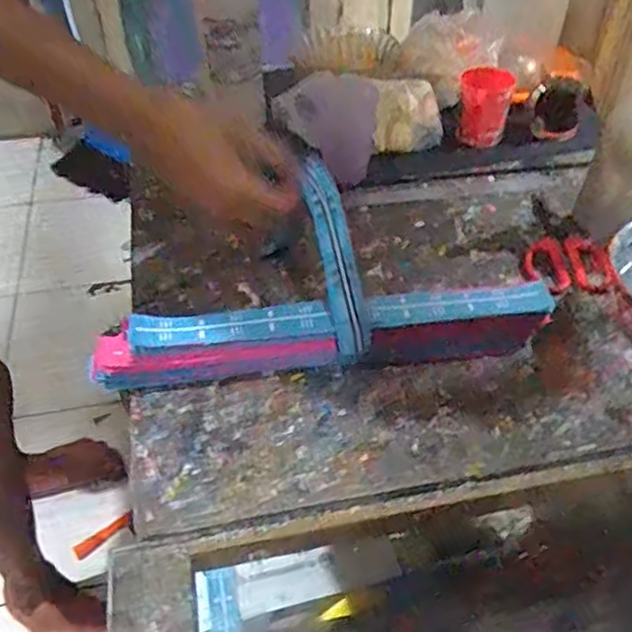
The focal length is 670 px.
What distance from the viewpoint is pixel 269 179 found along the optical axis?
2.356ft

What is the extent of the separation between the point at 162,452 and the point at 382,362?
21.5 cm

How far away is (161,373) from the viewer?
605 mm

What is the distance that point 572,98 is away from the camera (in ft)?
2.967

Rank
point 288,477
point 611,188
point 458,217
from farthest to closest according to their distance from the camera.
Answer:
point 458,217
point 611,188
point 288,477

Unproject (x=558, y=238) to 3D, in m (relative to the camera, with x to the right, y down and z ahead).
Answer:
(0.279, -0.089, 0.763)

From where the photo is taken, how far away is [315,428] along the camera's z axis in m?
0.587

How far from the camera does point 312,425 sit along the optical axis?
589 millimetres

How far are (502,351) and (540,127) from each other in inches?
16.56

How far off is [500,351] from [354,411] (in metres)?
0.159

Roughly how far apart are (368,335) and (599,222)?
1.053 feet

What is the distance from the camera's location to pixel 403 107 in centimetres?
87.6

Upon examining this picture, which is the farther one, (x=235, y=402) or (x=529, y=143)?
(x=529, y=143)

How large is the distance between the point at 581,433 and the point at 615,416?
3.9cm

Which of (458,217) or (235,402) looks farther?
(458,217)

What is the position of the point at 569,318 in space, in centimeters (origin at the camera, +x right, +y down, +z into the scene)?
(26.4, 0.3, 68.7)

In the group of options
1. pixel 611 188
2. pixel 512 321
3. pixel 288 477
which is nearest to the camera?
pixel 288 477

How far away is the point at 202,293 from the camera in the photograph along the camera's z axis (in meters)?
0.773

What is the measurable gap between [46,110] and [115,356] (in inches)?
8.45

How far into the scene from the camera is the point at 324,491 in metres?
0.541

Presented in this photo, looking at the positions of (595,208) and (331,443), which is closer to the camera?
(331,443)

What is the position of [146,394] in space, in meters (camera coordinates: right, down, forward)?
(-0.153, 0.071, 0.605)

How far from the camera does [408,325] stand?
24.71 inches
